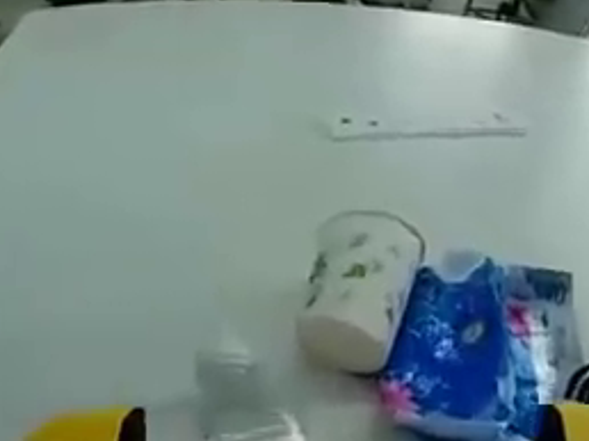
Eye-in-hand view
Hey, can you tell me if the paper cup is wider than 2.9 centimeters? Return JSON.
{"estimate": true}

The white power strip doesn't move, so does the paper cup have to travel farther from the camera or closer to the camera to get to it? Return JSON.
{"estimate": "farther"}

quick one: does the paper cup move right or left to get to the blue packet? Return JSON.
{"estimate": "right"}

